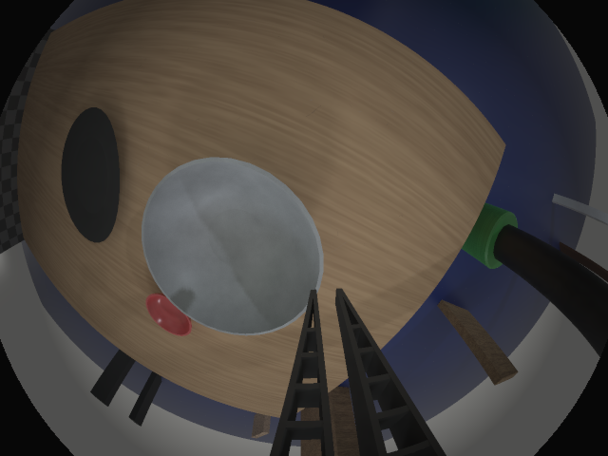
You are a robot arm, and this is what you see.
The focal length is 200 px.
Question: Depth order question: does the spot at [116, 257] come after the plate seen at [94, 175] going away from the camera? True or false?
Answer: True.

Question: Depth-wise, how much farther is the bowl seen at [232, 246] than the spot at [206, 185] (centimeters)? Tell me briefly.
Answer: By about 3.6 cm.

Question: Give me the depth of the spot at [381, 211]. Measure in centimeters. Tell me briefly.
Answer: Estimated at 19.4 cm.

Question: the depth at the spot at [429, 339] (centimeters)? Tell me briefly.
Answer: Its depth is about 115.1 cm.

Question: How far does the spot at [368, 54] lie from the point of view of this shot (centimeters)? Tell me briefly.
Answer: The camera is 14.1 cm from the spot at [368, 54].

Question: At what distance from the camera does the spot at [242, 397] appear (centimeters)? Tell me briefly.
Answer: I'd say 32.8 cm.

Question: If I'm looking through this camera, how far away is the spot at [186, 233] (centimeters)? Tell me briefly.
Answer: It's roughly 18.6 cm from the lens.

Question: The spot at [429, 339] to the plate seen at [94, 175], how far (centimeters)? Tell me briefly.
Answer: Approximately 183.7 cm.

